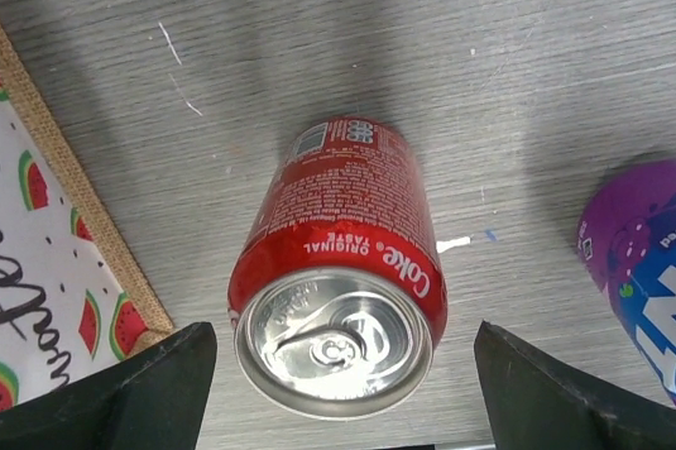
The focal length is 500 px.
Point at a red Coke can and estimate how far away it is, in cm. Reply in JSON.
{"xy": [339, 295], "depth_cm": 12.6}
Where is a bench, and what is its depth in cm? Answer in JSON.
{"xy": [560, 66], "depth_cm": 19.9}
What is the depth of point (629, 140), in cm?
21.5
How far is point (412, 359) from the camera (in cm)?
13.8
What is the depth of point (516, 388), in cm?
11.4
